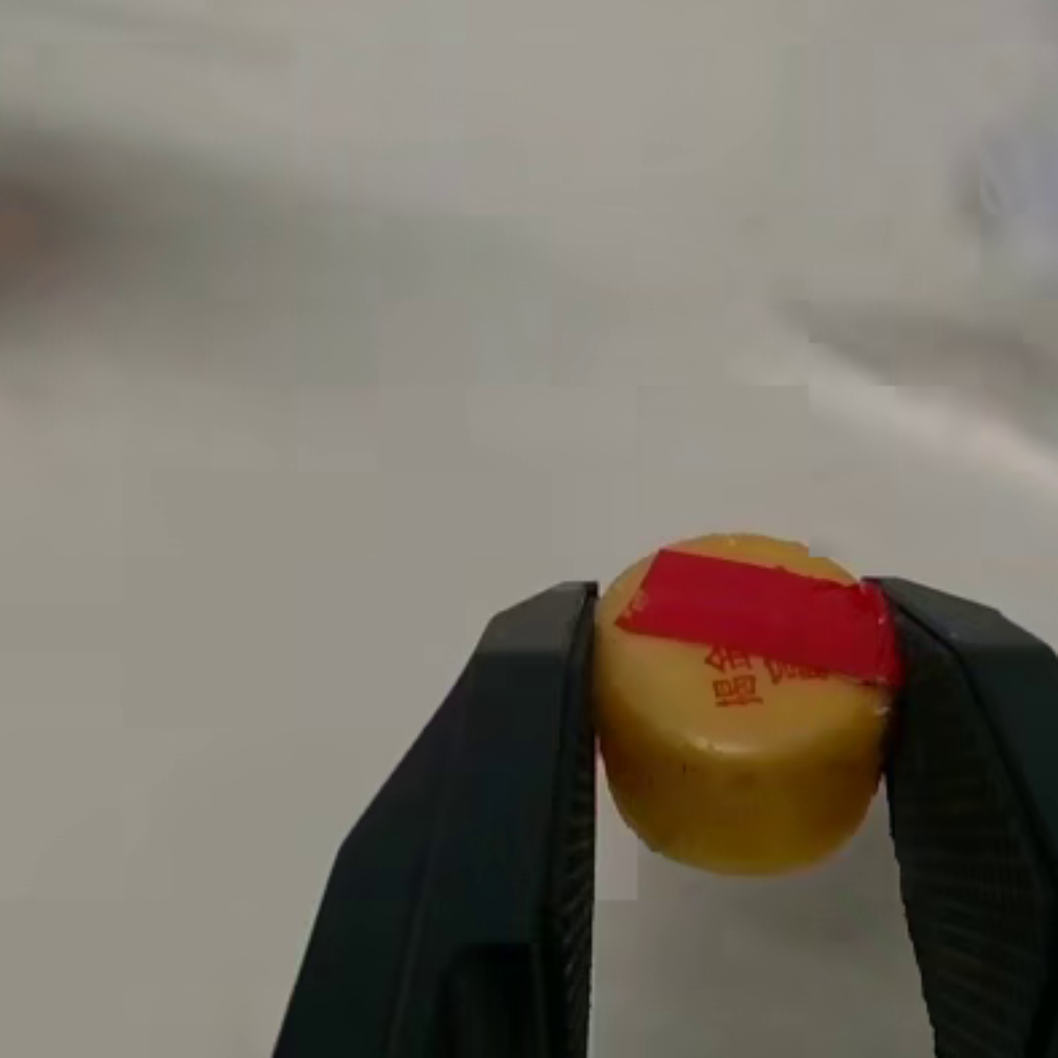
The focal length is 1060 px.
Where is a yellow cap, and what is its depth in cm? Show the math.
Pixel: (740, 762)
Edge pixels: (653, 849), (761, 658)
Apparent size = sqrt((761 - 653)**2 + (849 - 658)**2) = 219 px
Physical size ~ 1.8 cm
Depth = focal length * physical size / apparent size = 1060 * 1.8 / 219 = 8.7 cm
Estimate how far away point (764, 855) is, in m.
0.084
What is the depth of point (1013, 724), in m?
0.071
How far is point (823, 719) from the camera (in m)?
0.081
